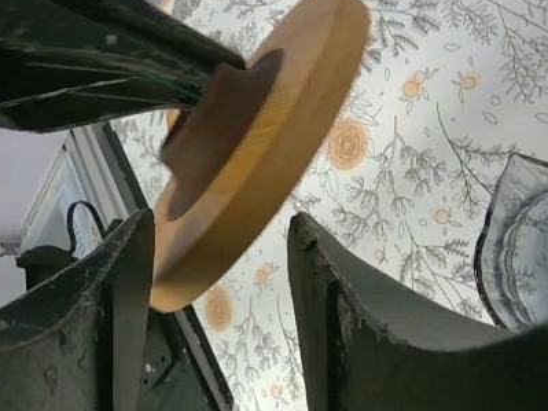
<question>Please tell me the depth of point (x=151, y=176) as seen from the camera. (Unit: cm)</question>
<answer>It's about 61.7 centimetres away.</answer>
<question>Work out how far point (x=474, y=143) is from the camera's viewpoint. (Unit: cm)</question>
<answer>It's about 35.4 centimetres away.</answer>
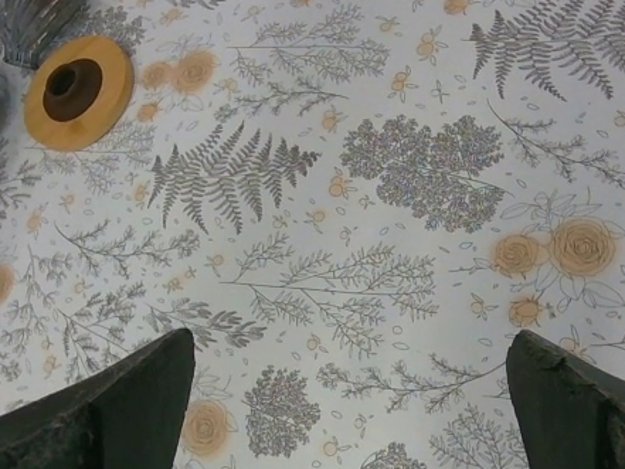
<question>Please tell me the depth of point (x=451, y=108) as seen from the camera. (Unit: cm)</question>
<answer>It's about 41.4 centimetres away.</answer>
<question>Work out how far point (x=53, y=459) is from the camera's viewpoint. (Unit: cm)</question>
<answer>It's about 8.1 centimetres away.</answer>
